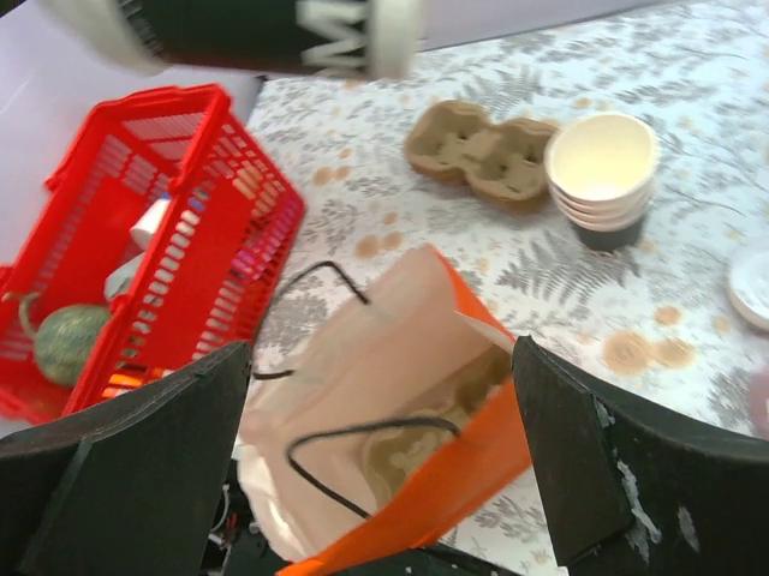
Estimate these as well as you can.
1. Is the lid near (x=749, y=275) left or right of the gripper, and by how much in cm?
For the lid near (x=749, y=275): 33.9 cm right.
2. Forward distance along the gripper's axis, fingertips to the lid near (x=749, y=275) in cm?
Approx. 21.2 cm.
